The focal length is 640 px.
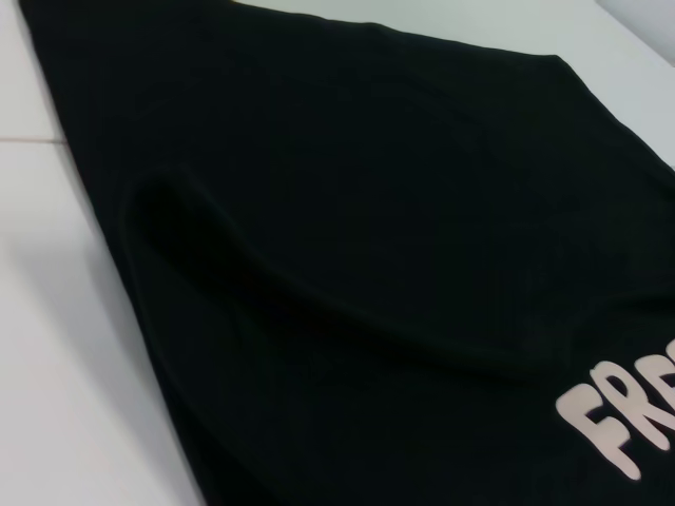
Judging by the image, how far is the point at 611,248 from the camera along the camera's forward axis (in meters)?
0.455

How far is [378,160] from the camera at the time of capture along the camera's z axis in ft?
1.360

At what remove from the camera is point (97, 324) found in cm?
25.5

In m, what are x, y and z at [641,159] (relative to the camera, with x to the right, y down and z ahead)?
(0.280, -0.087, 0.583)

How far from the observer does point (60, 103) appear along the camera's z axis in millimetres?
333

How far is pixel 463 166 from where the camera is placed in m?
0.452

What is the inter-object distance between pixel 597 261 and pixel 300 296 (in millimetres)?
243

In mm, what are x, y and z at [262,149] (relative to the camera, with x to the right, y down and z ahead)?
(-40, -63, 375)

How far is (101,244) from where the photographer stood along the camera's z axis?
0.931ft

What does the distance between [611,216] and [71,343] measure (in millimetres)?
397

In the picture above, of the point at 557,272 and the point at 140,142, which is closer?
the point at 140,142

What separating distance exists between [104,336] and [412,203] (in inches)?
8.33

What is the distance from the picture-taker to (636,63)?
81.2 centimetres

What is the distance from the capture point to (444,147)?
1.507 ft

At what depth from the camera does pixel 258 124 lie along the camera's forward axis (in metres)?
0.389

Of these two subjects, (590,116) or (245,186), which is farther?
(590,116)

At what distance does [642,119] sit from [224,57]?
1.516 ft

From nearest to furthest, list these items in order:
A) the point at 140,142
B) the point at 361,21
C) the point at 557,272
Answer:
the point at 140,142, the point at 557,272, the point at 361,21

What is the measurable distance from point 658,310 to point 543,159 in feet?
0.488

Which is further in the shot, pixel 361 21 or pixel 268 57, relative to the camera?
pixel 361 21

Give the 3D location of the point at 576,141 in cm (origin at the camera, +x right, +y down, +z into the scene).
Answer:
(21.0, -9.8, 55.5)

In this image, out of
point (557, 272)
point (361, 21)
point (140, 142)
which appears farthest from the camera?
point (361, 21)

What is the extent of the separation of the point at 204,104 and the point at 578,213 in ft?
0.907
